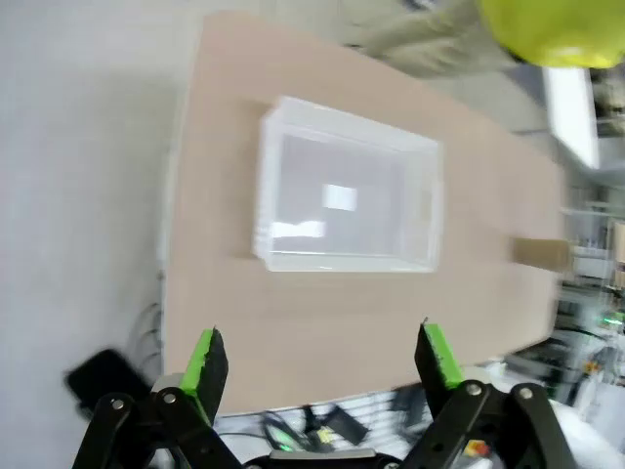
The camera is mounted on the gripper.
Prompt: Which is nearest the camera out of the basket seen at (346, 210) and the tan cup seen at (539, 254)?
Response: the basket

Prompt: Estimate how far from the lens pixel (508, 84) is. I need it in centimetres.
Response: approximately 225.4 cm

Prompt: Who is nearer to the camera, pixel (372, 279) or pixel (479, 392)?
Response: pixel (479, 392)

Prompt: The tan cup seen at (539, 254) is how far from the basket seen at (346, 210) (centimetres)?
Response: approximately 57.4 cm

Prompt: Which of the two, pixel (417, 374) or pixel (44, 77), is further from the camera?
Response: pixel (44, 77)

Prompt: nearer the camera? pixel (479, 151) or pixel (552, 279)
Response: pixel (479, 151)

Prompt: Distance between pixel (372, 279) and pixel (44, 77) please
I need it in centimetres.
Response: approximately 128.0 cm

